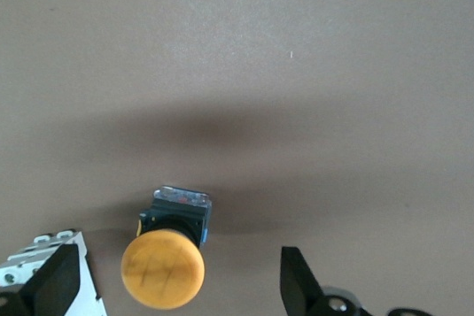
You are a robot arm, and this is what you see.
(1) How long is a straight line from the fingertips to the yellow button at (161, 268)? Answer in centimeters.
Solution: 1.5
